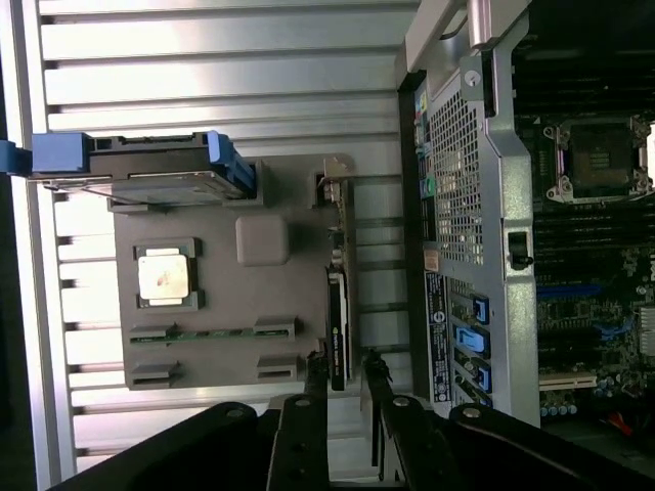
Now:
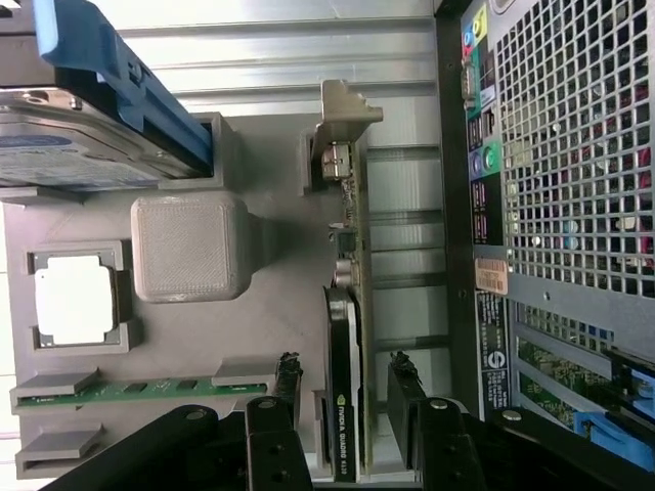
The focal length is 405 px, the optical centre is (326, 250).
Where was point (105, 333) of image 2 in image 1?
[183, 298]
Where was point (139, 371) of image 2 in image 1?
[202, 325]
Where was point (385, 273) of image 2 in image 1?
[367, 259]
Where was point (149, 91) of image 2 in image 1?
[237, 161]
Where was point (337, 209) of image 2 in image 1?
[332, 217]
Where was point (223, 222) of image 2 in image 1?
[279, 228]
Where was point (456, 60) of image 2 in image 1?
[411, 121]
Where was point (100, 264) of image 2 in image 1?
[180, 253]
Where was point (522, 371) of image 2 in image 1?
[455, 324]
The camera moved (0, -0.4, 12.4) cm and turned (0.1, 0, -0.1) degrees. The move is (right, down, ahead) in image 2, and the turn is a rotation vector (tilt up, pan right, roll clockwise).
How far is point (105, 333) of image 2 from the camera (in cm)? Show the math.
In image 1: (183, 298)
Lens distortion: small
Corrected for the turn = (183, 298) rotated by (-0.1, 0, 0.1) degrees = (183, 298)
Disparity in x = 183 - 105 = 78 px
Pixels from centre = 183 - 326 = -143 px
Depth = (focal length * move right - pixels from centre * move ahead) / disparity = (405 * 0 - (-143) * 12.4) / 78 = (0 - (-1773.2)) / 78 = 1773.2 / 78 = 22.7 cm
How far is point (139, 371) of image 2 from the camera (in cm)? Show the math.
In image 1: (202, 325)
Lens distortion: small
Corrected for the turn = (202, 325) rotated by (-0.1, 0, 0.1) degrees = (202, 326)
Disparity in x = 202 - 139 = 63 px
Pixels from centre = 202 - 326 = -124 px
Depth = (focal length * move right - pixels from centre * move ahead) / disparity = (405 * 0 - (-124) * 12.4) / 63 = (0 - (-1537.6)) / 63 = 1537.6 / 63 = 24.4 cm
